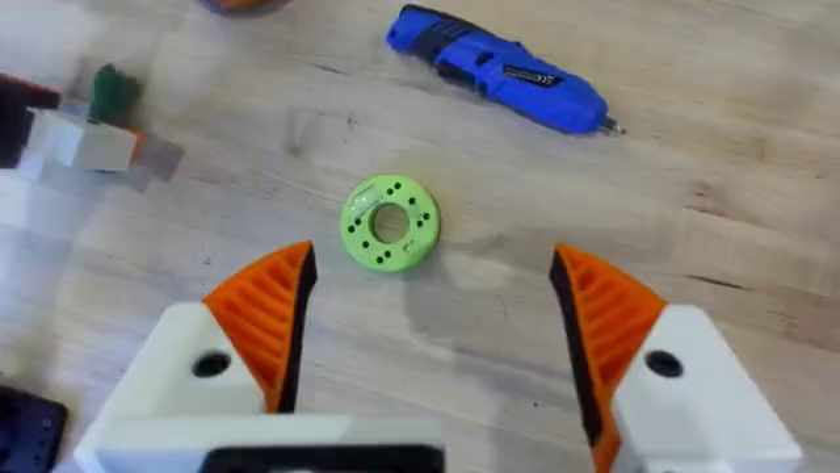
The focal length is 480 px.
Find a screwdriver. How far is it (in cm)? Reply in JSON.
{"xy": [499, 68], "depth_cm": 40.8}
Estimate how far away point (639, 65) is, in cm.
44.1
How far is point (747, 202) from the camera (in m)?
0.436
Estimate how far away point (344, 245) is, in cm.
46.1
